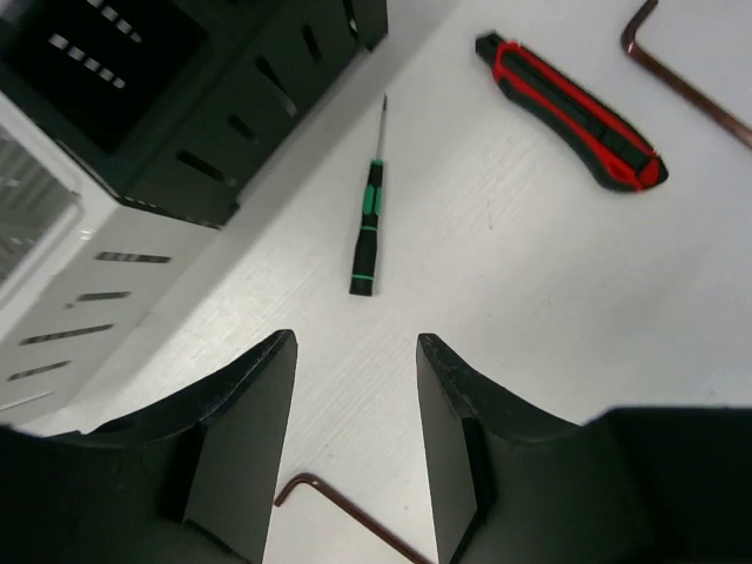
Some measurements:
From the camera's view, would pushing the screwdriver @ [367, 247] on its right side make it slide toward the hex key @ [730, 122]?

no

To push the hex key @ [730, 122] aside, should the gripper travel along the right or left part of the frame?

right

